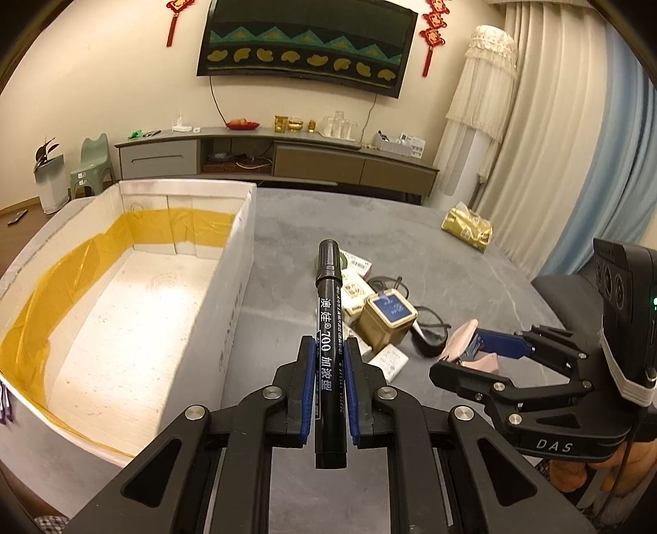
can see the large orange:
No
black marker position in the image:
(328, 329)
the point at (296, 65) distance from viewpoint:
1.20 metres
